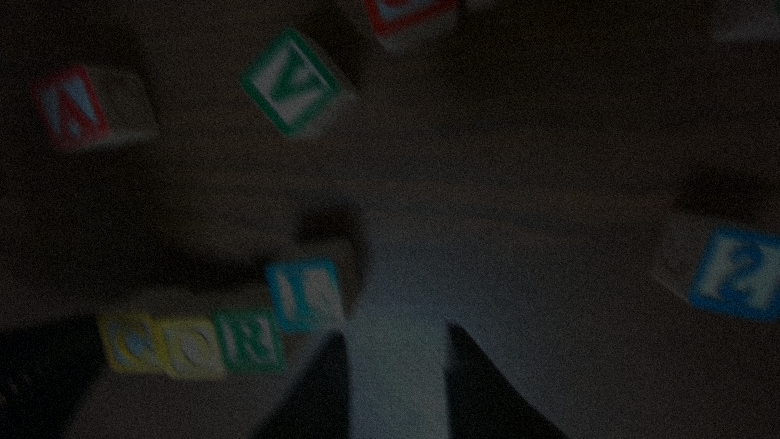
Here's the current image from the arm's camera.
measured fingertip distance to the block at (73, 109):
165 millimetres.
